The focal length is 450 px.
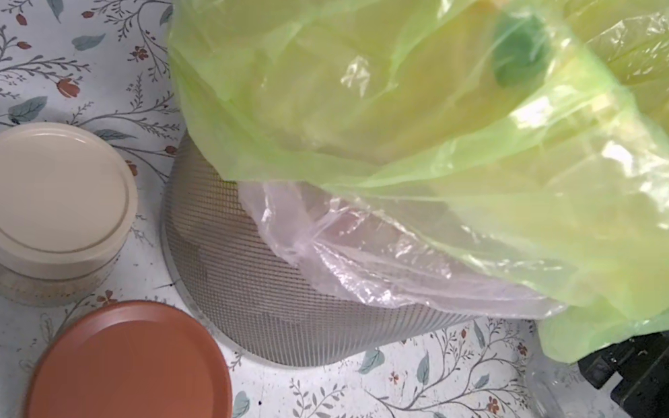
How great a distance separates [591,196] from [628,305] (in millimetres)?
64

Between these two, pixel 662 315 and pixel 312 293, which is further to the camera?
pixel 312 293

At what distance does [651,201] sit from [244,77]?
116 millimetres

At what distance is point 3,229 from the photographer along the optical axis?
0.209m

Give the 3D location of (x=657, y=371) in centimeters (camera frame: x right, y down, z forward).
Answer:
(24.4, 11.6, 35.2)

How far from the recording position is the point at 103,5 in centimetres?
38.9

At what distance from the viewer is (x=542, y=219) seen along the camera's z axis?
124mm

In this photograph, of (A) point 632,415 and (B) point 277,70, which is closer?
(B) point 277,70

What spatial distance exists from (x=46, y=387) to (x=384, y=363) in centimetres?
28.9

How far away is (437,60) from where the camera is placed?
11.3 cm

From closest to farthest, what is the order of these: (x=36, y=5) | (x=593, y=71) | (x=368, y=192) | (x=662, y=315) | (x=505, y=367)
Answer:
(x=593, y=71) < (x=368, y=192) < (x=662, y=315) < (x=36, y=5) < (x=505, y=367)

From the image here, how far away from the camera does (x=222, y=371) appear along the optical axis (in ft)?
0.659

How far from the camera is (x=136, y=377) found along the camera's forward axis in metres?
0.181

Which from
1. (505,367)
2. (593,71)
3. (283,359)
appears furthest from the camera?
(505,367)

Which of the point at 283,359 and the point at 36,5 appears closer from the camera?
the point at 283,359

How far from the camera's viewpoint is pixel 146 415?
177 mm

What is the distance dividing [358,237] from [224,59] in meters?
0.074

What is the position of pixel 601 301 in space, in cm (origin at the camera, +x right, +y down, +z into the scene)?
(9.6, 3.2, 16.8)

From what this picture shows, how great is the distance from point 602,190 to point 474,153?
1.30 inches

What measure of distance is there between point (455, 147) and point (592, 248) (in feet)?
0.174

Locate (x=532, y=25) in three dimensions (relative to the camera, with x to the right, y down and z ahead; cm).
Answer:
(4.4, -3.8, 10.4)

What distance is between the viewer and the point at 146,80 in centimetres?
38.1

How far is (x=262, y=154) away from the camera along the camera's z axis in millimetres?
157
